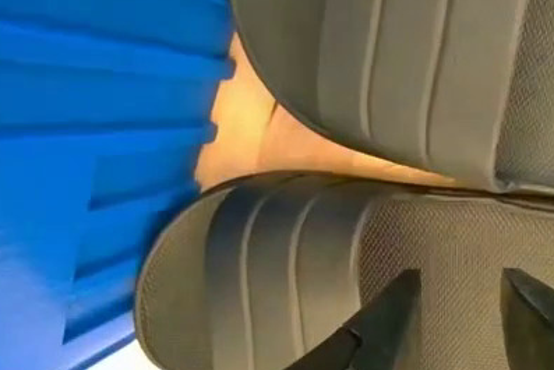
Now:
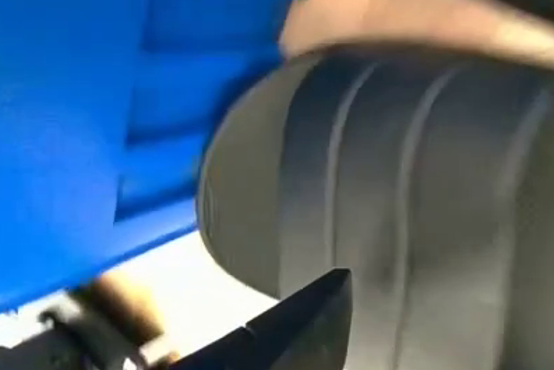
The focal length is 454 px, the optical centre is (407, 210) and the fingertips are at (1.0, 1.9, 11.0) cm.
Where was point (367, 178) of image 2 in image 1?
[270, 282]
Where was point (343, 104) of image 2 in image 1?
[248, 223]
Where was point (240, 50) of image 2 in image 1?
[162, 190]
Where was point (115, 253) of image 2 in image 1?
out of view
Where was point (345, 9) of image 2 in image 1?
[243, 149]
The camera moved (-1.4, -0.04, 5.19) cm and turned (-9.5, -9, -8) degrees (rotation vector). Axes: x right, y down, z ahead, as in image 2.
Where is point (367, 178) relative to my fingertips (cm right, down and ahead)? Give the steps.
Match in image 1: (270, 282)
Lens distortion: small
Without the rotation = (270, 282) rotated by (9.5, 9, 8) degrees = (343, 191)
Parallax in x = 343 - 367 = -24 px
Pixels from centre = 343 - 407 = -64 px
Depth = (focal length * move right - pixels from centre * move ahead) / parallax = (454 * (-1.4) - (-64) * 5.19) / (-24) = (-635.6 - (-332.16)) / (-24) = -303.44 / (-24) = 12.6 cm
Right of the camera = (x - centre x) * depth / focal length = (367 - 407) * 12.6 / 454 = -1.1 cm
Down from the camera = (y - centre y) * depth / focal length = (178 - 210) * 12.6 / 454 = -0.9 cm
From the fingertips = (right, down, depth) - fingertips = (-1.1, -0.9, 12.6) - (1.0, 1.9, 11.0) = (-2.1, -2.8, 1.6) cm
Between the fingers? no
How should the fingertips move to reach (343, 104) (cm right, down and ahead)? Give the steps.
Match in image 1: (248, 223)
Lens distortion: small
Without the rotation = (248, 223) rotated by (9.5, 9, 8) degrees = (328, 132)
Parallax in y = 132 - 104 = 28 px
Pixels from centre = 132 - 210 = -78 px
Depth = (focal length * move down - pixels from centre * move ahead) / parallax = (454 * (-0.04) - (-78) * 5.19) / 28 = (-18.16 - (-404.82)) / 28 = 386.66 / 28 = 13.8 cm
Right of the camera = (x - centre x) * depth / focal length = (343 - 407) * 13.8 / 454 = -1.9 cm
Down from the camera = (y - centre y) * depth / focal length = (104 - 210) * 13.8 / 454 = -3.2 cm
From the fingertips = (right, down, depth) - fingertips = (-1.9, -3.2, 13.8) - (1.0, 1.9, 11.0) = (-2.9, -5.1, 2.8) cm
Between the fingers? no
